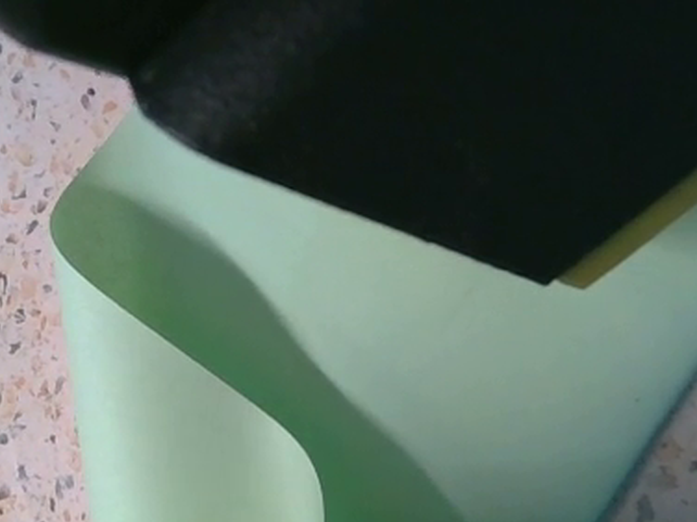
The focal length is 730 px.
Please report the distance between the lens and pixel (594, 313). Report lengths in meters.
0.099 m
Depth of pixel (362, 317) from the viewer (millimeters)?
111 mm
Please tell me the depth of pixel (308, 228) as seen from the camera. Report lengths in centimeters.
11.7 cm
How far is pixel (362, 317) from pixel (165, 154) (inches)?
1.7 in
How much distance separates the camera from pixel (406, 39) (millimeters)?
42 mm
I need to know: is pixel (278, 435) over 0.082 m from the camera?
yes
